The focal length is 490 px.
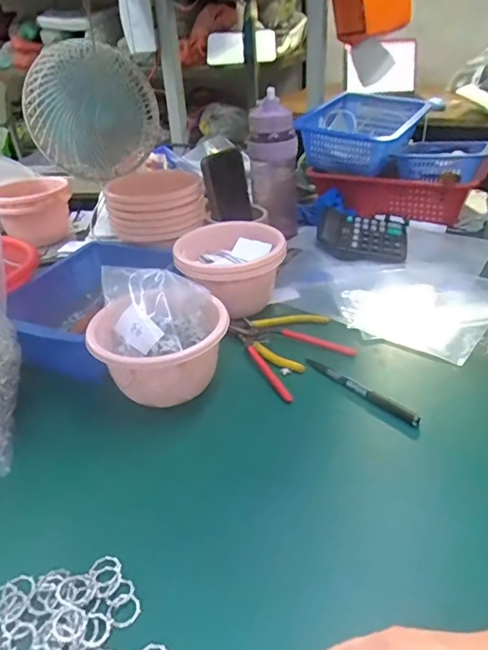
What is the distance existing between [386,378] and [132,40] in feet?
3.070

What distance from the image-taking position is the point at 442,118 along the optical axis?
6.789ft

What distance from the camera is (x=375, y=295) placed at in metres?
0.713

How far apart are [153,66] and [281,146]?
510 mm

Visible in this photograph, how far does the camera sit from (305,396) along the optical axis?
55.0 cm

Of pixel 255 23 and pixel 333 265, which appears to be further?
pixel 255 23

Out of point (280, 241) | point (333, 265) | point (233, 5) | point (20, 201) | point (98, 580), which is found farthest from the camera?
point (233, 5)

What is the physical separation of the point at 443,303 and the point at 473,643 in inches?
19.27

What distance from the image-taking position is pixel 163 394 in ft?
1.729

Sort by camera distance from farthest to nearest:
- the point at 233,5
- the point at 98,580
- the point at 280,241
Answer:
the point at 233,5
the point at 280,241
the point at 98,580

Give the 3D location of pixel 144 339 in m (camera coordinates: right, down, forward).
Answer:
(-0.112, 0.017, 0.554)

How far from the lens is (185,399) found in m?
0.543

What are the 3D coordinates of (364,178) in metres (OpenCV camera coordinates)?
(0.216, -0.263, 0.888)

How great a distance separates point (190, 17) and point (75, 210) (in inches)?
63.64

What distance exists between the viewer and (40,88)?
785mm

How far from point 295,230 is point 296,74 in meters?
2.046

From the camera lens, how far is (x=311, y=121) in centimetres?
86.8

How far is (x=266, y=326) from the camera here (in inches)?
26.12

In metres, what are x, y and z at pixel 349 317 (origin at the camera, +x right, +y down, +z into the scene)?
(0.141, -0.010, 0.663)

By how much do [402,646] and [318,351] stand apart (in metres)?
0.375

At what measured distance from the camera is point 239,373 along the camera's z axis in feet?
1.923

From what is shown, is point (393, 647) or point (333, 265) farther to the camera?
point (333, 265)

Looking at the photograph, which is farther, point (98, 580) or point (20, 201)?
point (20, 201)
